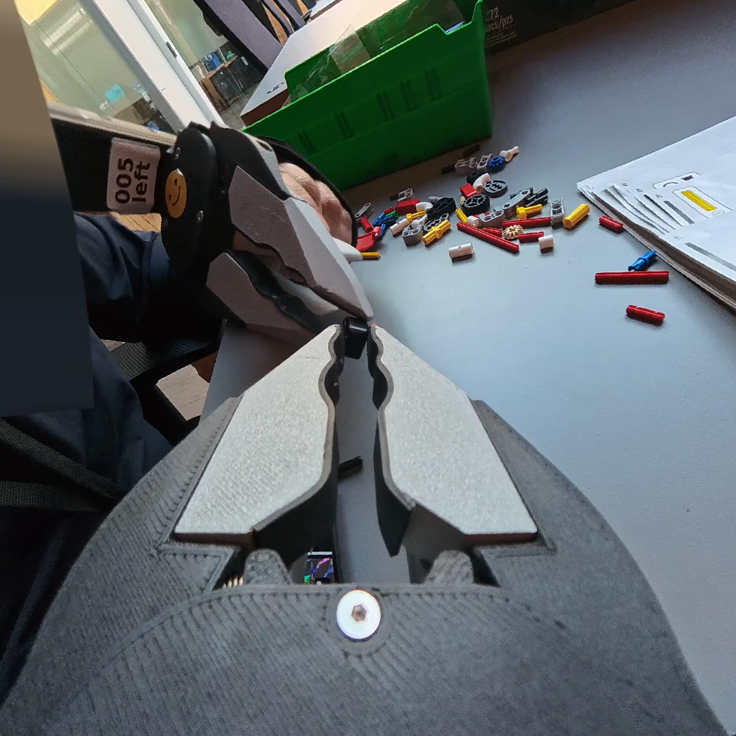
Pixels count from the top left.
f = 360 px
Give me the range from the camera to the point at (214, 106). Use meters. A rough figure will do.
4.85 meters
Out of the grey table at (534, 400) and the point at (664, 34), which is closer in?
the grey table at (534, 400)
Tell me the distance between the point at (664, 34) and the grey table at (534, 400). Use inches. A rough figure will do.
16 inches
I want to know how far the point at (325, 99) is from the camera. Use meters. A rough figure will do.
0.35 meters
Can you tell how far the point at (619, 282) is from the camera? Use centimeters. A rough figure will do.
20 centimeters
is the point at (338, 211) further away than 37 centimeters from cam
no
